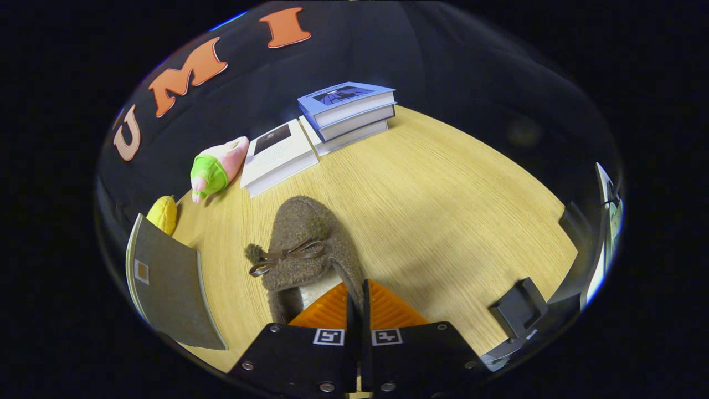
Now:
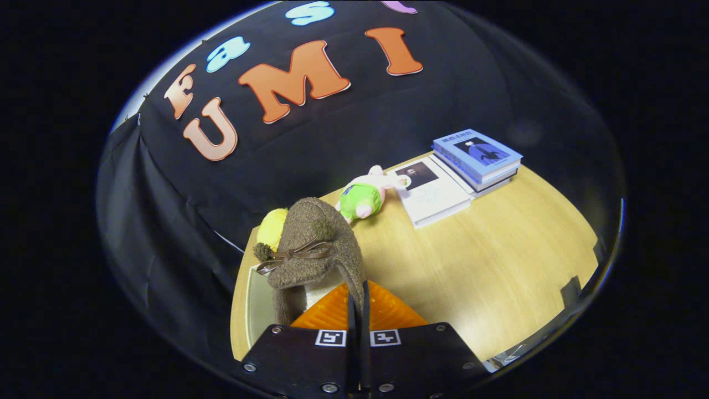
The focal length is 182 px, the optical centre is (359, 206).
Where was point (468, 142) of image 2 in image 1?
[333, 91]
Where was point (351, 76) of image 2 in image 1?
[229, 59]
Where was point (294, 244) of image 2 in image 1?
moved
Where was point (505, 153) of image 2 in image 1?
[369, 90]
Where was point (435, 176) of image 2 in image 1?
[289, 134]
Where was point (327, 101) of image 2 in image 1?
[205, 85]
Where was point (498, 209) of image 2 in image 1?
[356, 160]
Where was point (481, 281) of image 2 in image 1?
hidden
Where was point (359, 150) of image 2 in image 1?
[234, 125]
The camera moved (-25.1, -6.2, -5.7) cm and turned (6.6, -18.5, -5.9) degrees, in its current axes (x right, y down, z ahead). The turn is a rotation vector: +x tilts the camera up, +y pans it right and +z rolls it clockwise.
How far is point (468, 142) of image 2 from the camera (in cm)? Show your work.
Same point in image 1: (333, 91)
Lens distortion: too large to triangulate
Estimated depth: about 46.1 cm
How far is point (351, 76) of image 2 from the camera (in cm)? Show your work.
Same point in image 1: (229, 59)
Lens distortion: too large to triangulate
Estimated depth: about 50.3 cm
